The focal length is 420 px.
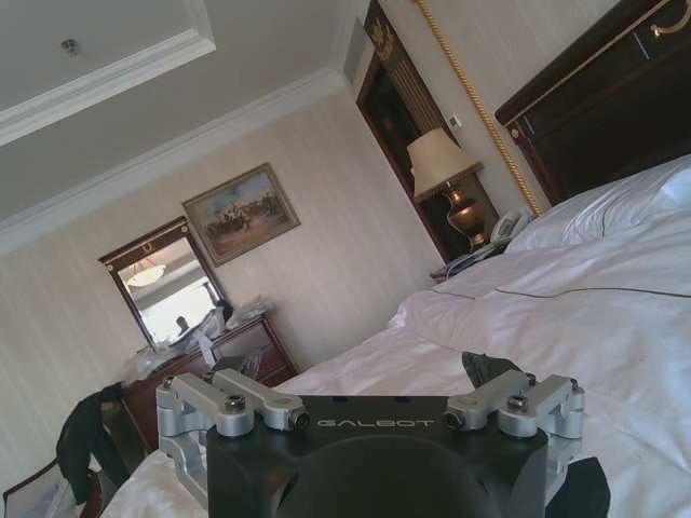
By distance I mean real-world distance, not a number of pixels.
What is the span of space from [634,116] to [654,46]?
227mm

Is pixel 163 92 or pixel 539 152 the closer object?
pixel 539 152

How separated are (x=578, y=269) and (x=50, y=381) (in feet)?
12.610

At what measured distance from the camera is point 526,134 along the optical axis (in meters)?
1.930

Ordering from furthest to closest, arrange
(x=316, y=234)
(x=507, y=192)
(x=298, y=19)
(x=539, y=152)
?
1. (x=316, y=234)
2. (x=298, y=19)
3. (x=507, y=192)
4. (x=539, y=152)

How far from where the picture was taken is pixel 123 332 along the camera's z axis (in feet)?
11.224

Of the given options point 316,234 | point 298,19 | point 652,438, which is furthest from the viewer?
point 316,234

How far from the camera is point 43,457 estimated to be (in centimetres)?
327.0

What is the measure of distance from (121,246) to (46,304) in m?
0.743

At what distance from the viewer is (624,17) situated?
1.290 meters

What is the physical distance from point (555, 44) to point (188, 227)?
290.3 centimetres

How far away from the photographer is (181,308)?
3458mm

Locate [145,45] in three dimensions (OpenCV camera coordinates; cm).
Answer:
(-117.7, -131.0, 253.0)

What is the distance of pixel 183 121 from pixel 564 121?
2.776 m

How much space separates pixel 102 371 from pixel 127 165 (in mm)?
1702

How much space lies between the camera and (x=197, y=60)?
2.729 m

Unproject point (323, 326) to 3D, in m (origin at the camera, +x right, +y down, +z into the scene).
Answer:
(-0.144, 0.551, 3.632)

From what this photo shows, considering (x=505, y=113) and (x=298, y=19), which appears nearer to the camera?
(x=505, y=113)

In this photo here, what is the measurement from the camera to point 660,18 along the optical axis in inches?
47.78

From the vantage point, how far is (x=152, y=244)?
11.364 ft

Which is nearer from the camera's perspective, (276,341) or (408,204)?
(276,341)

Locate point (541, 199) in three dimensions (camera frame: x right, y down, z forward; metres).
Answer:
(1.020, -0.321, 2.132)

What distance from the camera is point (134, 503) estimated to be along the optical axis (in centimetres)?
113.2
